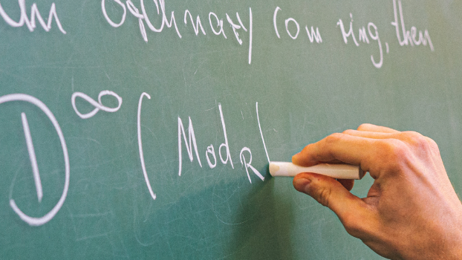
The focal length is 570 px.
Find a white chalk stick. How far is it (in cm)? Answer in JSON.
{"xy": [316, 169], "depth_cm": 41.0}
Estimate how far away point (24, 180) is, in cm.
32.1
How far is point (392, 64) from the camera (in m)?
0.54
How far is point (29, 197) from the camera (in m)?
0.32
